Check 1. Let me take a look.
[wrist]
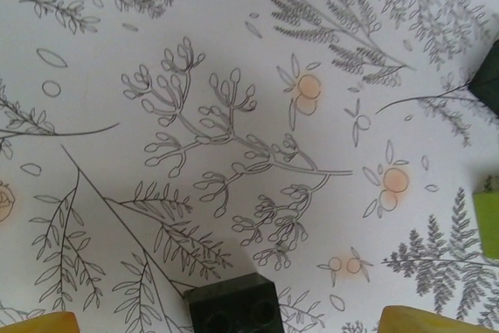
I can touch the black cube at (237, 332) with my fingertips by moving 0.3cm to the right, 2.0cm down and 1.7cm forward.
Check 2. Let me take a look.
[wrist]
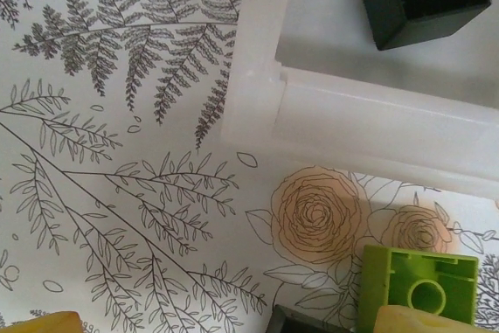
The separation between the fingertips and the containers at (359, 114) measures 6.9cm.
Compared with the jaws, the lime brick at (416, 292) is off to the right.
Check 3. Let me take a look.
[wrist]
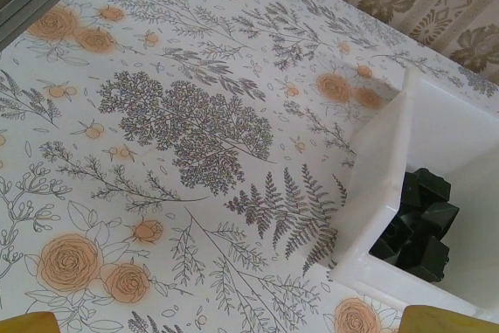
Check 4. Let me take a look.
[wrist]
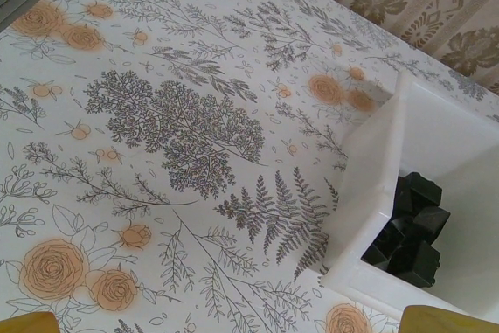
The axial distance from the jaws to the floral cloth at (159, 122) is 21.7cm.
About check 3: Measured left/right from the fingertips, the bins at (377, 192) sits 10.3cm to the right.
